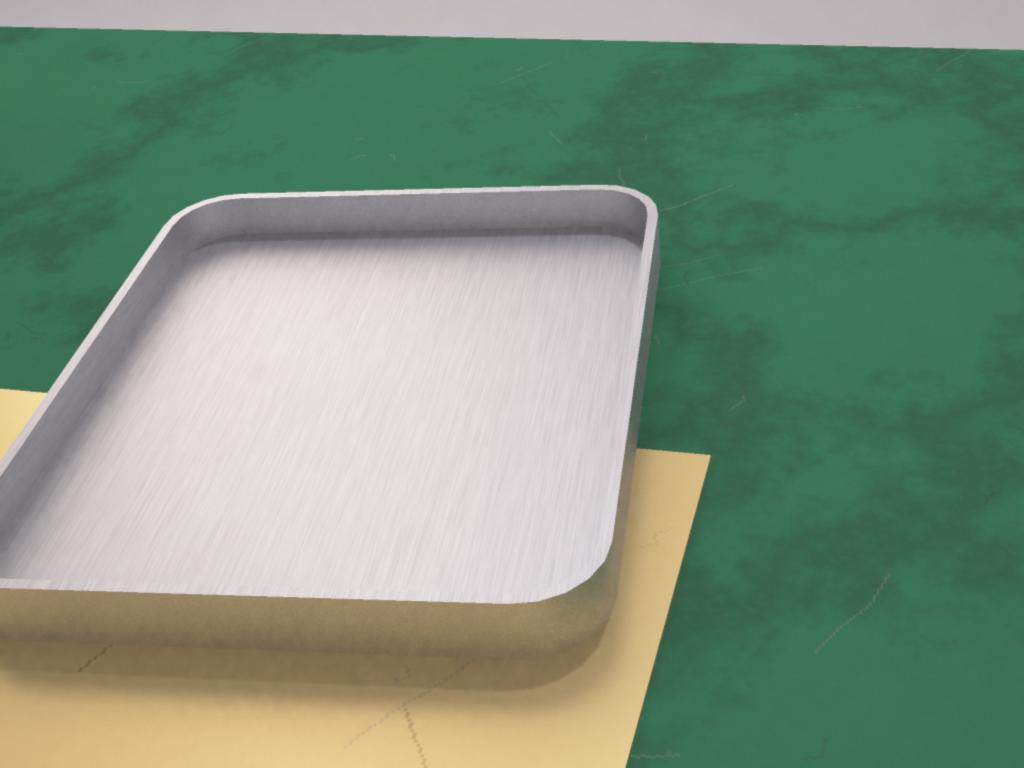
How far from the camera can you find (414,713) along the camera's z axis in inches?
9.35

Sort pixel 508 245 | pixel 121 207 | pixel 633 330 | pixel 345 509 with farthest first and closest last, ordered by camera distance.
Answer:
pixel 121 207, pixel 508 245, pixel 633 330, pixel 345 509

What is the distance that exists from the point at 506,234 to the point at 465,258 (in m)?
0.01

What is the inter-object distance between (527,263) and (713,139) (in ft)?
0.28

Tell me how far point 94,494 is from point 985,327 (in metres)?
0.20

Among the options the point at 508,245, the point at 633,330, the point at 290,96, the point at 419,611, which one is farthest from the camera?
the point at 290,96

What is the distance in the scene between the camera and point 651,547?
0.867 feet

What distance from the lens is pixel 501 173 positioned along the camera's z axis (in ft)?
1.30

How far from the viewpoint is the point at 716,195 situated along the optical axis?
0.37 m

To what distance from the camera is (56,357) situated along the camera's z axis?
0.34 meters

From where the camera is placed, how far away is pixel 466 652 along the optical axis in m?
0.25

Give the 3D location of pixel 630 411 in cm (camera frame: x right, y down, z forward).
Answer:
(2.3, 0.5, 27.7)

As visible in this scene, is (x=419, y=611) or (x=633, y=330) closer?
(x=419, y=611)

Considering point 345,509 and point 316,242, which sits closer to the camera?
point 345,509

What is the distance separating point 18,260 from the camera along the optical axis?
0.39m

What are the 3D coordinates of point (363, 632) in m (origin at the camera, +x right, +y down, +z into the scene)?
(-0.026, 0.044, 0.247)

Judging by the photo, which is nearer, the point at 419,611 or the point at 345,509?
the point at 419,611

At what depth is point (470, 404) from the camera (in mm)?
302

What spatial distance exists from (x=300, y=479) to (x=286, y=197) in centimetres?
10.7

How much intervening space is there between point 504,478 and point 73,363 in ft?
0.34

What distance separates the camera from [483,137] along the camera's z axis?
418mm

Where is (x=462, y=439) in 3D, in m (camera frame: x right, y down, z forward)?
(-0.010, 0.012, 0.293)

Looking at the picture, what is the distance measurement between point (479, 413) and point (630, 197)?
81mm
